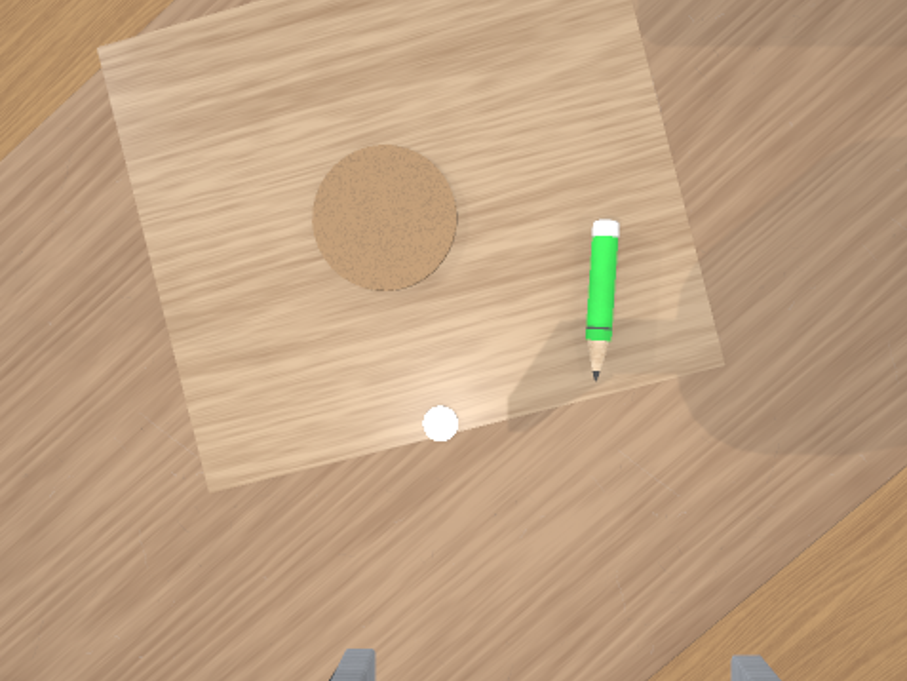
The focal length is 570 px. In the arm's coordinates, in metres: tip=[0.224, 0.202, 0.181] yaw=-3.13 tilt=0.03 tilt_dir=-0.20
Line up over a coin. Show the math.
Coin: at (440, 423)
Going straight down, the gripper lands at: (527, 469)
Offset right in the picture ≈ -0.056 m
Offset up in the picture ≈ 0.029 m
Picture right, in the arm's axes = (cos(yaw), sin(yaw)) = (cos(-3.13), sin(-3.13)) = (-1.000, -0.012)
Picture up, in the arm's axes = (-sin(yaw), cos(yaw)) = (0.012, -1.000)
Move = offset right × picture right + offset up × picture up = -0.056 × (-1.000, -0.012) + 0.029 × (0.012, -1.000) = (0.056, -0.028) m
Target = tip + move = (0.224, 0.202) + (0.056, -0.028) = (0.280, 0.174) m
Distance to move = √(0.056² + (-0.028)²) = 0.063 m
Already lined up (within 0.02 m)? 0.063 ≥ 0.02, so no
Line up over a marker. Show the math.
Marker: at (601, 291)
Going straight down, the gripper lands at: (527, 469)
Offset right in the picture ≈ 0.043 m
Offset up in the picture ≈ 0.112 m
Picture right, in the arm's axes = (cos(yaw), sin(yaw)) = (cos(-3.13), sin(-3.13)) = (-1.000, -0.012)
Picture up, in the arm's axes = (-sin(yaw), cos(yaw)) = (0.012, -1.000)
Move = offset right × picture right + offset up × picture up = 0.043 × (-1.000, -0.012) + 0.112 × (0.012, -1.000) = (-0.042, -0.113) m
Target = tip + move = (0.224, 0.202) + (-0.042, -0.113) = (0.182, 0.089) m
Distance to move = √((-0.042)² + (-0.113)²) = 0.121 m
Already lined up (within 0.02 m)? 0.121 ≥ 0.02, so no
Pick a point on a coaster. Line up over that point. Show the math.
Coaster: at (385, 217)
Going straight down, the gripper lands at: (527, 469)
Offset right in the picture ≈ -0.091 m
Offset up in the picture ≈ 0.159 m
Picture right, in the arm's axes = (cos(yaw), sin(yaw)) = (cos(-3.13), sin(-3.13)) = (-1.000, -0.012)
Picture up, in the arm's axes = (-sin(yaw), cos(yaw)) = (0.012, -1.000)
Move = offset right × picture right + offset up × picture up = -0.091 × (-1.000, -0.012) + 0.159 × (0.012, -1.000) = (0.093, -0.158) m
Target = tip + move = (0.224, 0.202) + (0.093, -0.158) = (0.317, 0.044) m
Distance to move = √(0.093² + (-0.158)²) = 0.183 m
Already lined up (within 0.02 m)? 0.183 ≥ 0.02, so no
